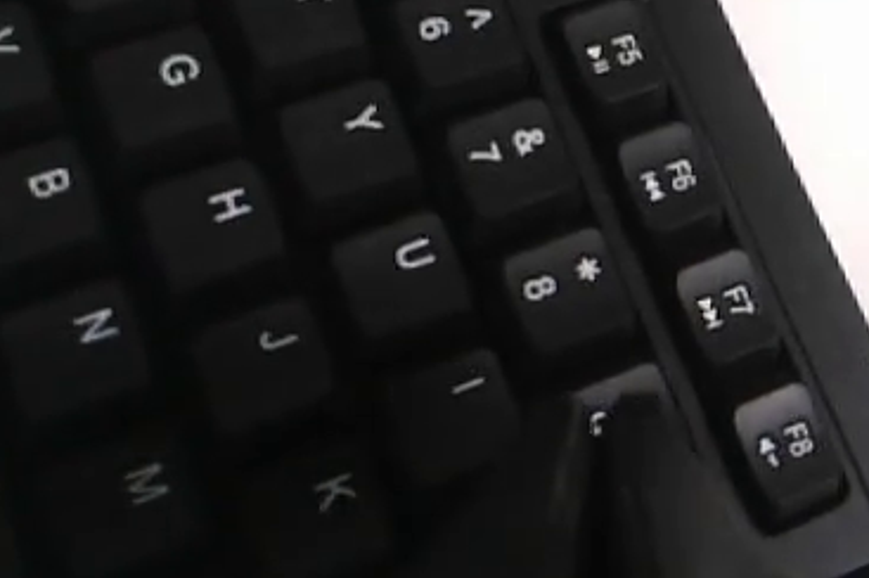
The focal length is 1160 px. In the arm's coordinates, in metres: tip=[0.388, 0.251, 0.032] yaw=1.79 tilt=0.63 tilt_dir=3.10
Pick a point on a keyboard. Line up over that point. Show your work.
Keyboard: pixel (294, 114)
Spot straight below the gripper: (552, 535)
Offset right in the picture ≈ -0.035 m
Offset up in the picture ≈ 0.052 m
Picture right, in the arm's axes = (cos(yaw), sin(yaw)) = (cos(1.79), sin(1.79)) = (-0.217, 0.976)
Picture up, in the arm's axes = (-sin(yaw), cos(yaw)) = (-0.976, -0.217)
Move = offset right * picture right + offset up * picture up = -0.035 * (-0.217, 0.976) + 0.052 * (-0.976, -0.217) = (-0.043, -0.045) m
Target = tip + move = (0.388, 0.251) + (-0.043, -0.045) = (0.345, 0.206) m
Length of the move = sqrt((-0.043)^2 + (-0.045)^2) = 0.062 m
Lined up before moving (within 0.02 m)? 0.062 >= 0.02, so no
